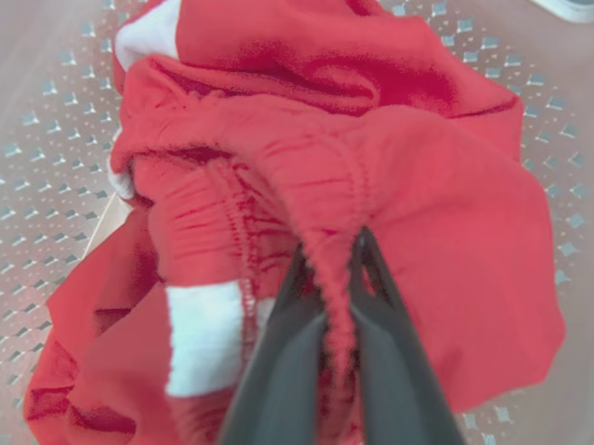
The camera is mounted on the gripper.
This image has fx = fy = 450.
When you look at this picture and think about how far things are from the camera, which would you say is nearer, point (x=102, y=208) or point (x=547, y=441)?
Point (x=547, y=441).
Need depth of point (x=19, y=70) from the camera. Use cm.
16.6cm.
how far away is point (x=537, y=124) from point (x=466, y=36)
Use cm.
4.7cm.
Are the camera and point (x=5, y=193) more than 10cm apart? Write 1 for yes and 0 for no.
1
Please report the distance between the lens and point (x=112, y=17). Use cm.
18.4cm.
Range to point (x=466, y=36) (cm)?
16.9cm.
